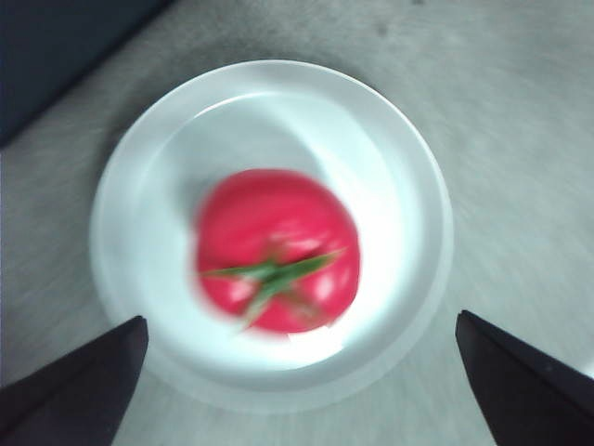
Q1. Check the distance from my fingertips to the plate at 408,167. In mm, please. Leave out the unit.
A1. 141

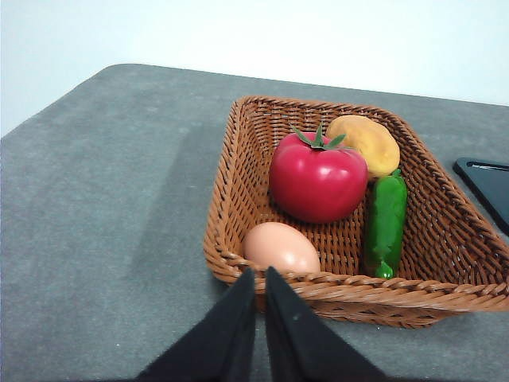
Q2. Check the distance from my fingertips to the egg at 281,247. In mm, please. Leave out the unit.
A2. 116

